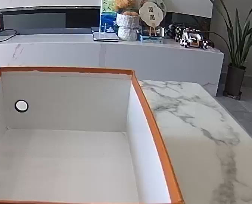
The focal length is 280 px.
(1) How much distance separates the camera from the surface at (x=89, y=193)? Tell me briefly.
Solution: Around 1.1 ft.
(2) How much distance separates the camera from the surface at (x=14, y=98)? Tell me briefly.
Solution: Around 1.4 ft.
(3) How much distance separates the camera from the surface at (x=7, y=7)? Tell me briefly.
Solution: Around 4.9 ft.
(4) How much distance separates the camera from the surface at (x=2, y=74)? Tell me briefly.
Solution: Around 1.3 ft.
(5) How much distance separates the camera from the surface at (x=147, y=63)? Tell me briefly.
Solution: Around 5.5 ft.
